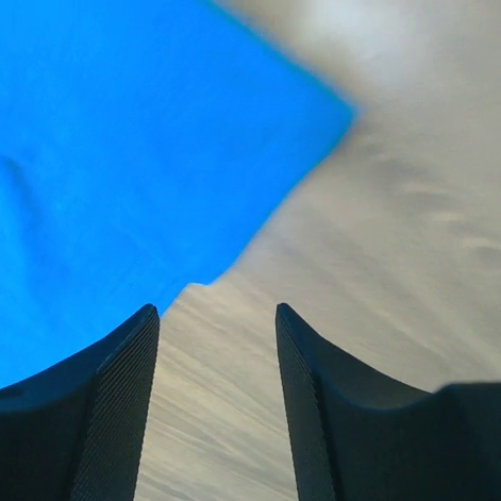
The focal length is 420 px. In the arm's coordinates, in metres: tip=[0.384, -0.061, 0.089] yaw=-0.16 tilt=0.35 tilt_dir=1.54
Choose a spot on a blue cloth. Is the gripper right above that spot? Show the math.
Blue cloth: pixel (93, 153)
Where the gripper would land: (227, 225)
Offset right in the image ≈ -0.062 m
Offset up in the image ≈ 0.037 m
Image right, in the arm's axes = (cos(yaw), sin(yaw)) = (cos(-0.16), sin(-0.16)) = (0.987, -0.159)
Image up, in the arm's axes = (-sin(yaw), cos(yaw)) = (0.159, 0.987)
Move = offset right * image right + offset up * image up = -0.062 * (0.987, -0.159) + 0.037 * (0.159, 0.987) = (-0.055, 0.046) m
Target = tip + move = (0.384, -0.061) + (-0.055, 0.046) = (0.329, -0.015) m
Distance to move = sqrt((-0.055)^2 + 0.046^2) = 0.072 m
Lined up (within 0.02 m)? 0.072 >= 0.02, so no
